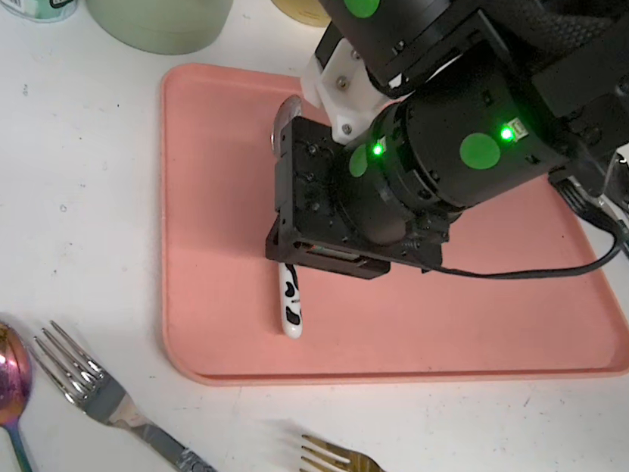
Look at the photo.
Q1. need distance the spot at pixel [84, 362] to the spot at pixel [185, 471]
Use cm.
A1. The straight-line distance between the spot at pixel [84, 362] and the spot at pixel [185, 471] is 8.5 cm.

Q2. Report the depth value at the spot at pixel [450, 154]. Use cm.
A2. Measured from the camera, the spot at pixel [450, 154] is 21.3 cm away.

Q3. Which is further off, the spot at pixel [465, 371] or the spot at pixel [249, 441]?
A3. Between the spot at pixel [249, 441] and the spot at pixel [465, 371], the one that lies farther from the camera is the spot at pixel [465, 371].

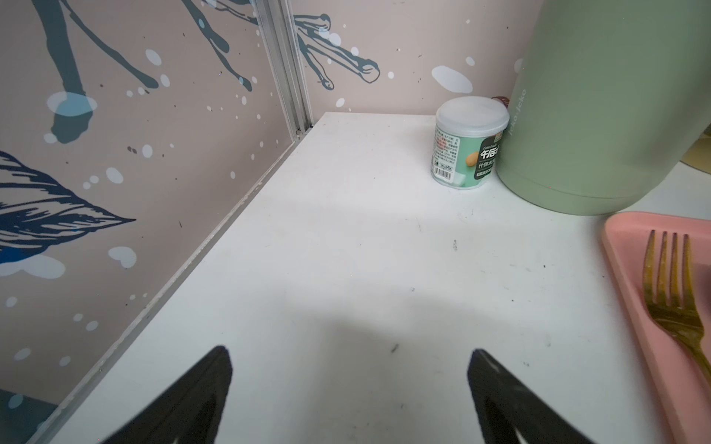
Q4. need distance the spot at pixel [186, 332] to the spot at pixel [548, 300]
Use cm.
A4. The straight-line distance between the spot at pixel [186, 332] and the spot at pixel [548, 300] is 28.3 cm.

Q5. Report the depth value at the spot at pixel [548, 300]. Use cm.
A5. Measured from the camera, the spot at pixel [548, 300] is 18.5 cm away.

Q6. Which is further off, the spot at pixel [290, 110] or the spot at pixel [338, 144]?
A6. Between the spot at pixel [338, 144] and the spot at pixel [290, 110], the one that lies farther from the camera is the spot at pixel [290, 110].

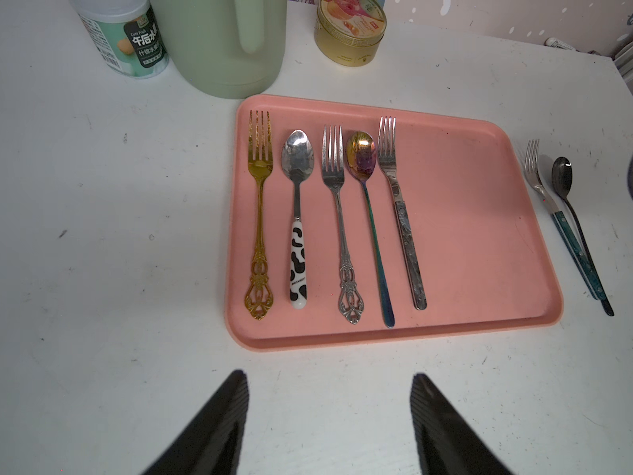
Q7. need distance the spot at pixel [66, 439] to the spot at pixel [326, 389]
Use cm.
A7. The straight-line distance between the spot at pixel [66, 439] and the spot at pixel [326, 389] is 19.5 cm.

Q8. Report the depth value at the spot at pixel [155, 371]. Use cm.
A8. Measured from the camera, the spot at pixel [155, 371] is 22.8 cm away.

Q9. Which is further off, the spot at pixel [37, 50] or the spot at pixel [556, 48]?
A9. Between the spot at pixel [556, 48] and the spot at pixel [37, 50], the one that lies farther from the camera is the spot at pixel [556, 48].

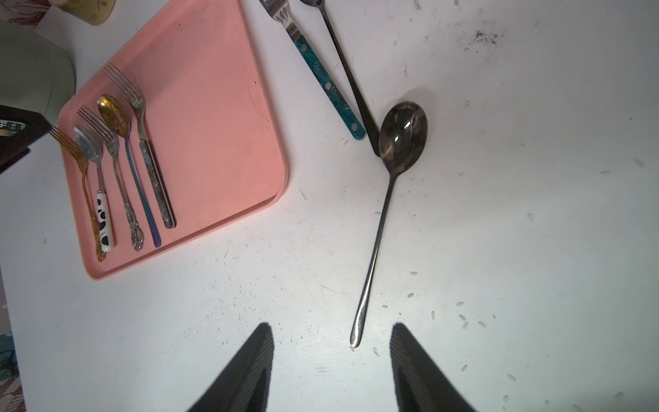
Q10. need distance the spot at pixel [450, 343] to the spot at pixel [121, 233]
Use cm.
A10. The straight-line distance between the spot at pixel [450, 343] and the spot at pixel [121, 233] is 44.4 cm.

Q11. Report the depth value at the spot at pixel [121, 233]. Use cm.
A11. Measured from the camera, the spot at pixel [121, 233] is 34.4 cm away.

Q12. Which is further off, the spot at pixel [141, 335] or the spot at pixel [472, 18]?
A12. Between the spot at pixel [472, 18] and the spot at pixel [141, 335], the one that lies farther from the camera is the spot at pixel [141, 335].

